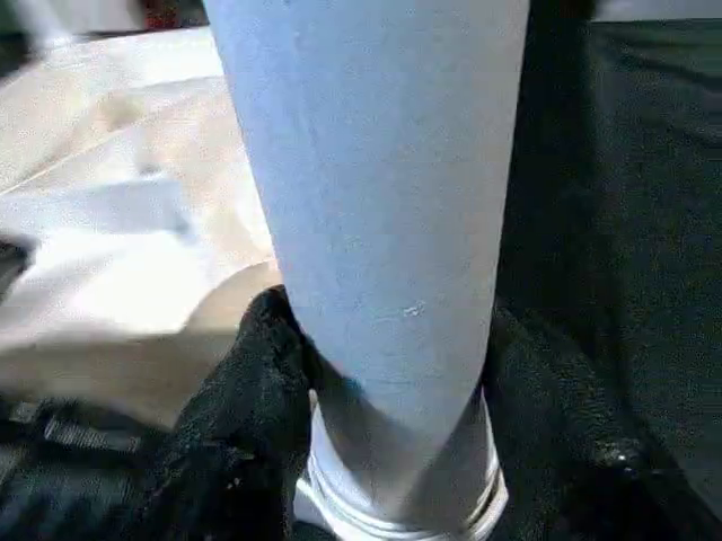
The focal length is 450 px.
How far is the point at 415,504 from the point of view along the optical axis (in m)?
0.106

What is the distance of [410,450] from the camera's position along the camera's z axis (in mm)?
94

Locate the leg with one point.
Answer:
(372, 191)

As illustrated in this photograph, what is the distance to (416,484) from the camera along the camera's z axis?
0.333 feet
